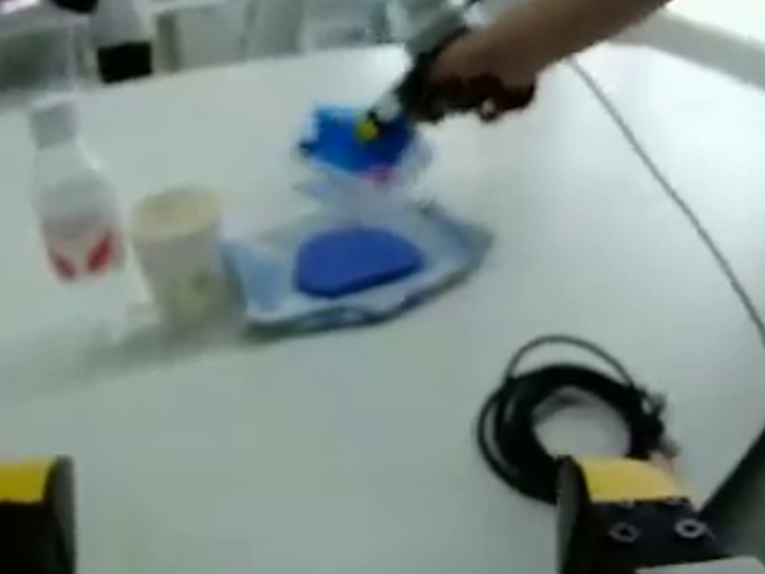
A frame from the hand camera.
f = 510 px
If the plastic bottle at x=77, y=199 slides left in the image, does the sideways gap between it and the flat blue wipes pack at x=357, y=264 get smaller? Format: JSON
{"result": "no"}
If this image were shown on a transparent display and viewed from its back, is the flat blue wipes pack at x=357, y=264 to the left or right of the paper cup at x=180, y=252? Format: JSON
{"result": "left"}
